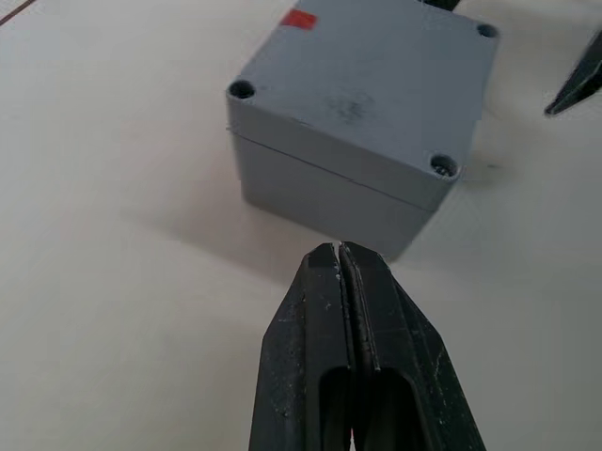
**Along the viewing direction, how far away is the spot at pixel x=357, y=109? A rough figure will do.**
The distance from the camera to the spot at pixel x=357, y=109 is 11 cm.

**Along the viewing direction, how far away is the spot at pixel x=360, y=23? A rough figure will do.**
The distance from the camera to the spot at pixel x=360, y=23 is 13 cm.

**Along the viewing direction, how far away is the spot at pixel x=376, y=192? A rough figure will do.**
The distance from the camera to the spot at pixel x=376, y=192 is 12 cm.

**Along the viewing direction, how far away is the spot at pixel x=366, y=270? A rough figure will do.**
The distance from the camera to the spot at pixel x=366, y=270 is 8 cm.

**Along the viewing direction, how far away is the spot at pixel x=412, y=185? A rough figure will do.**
The distance from the camera to the spot at pixel x=412, y=185 is 11 cm.

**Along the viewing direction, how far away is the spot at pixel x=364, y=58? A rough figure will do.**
The distance from the camera to the spot at pixel x=364, y=58 is 12 cm.

